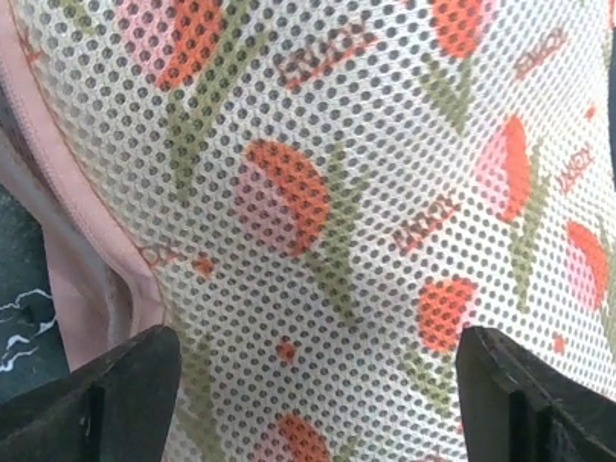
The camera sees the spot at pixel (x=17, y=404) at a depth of 96 mm.
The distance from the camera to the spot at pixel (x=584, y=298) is 194 mm.
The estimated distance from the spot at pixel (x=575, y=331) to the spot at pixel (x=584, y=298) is 11 mm.
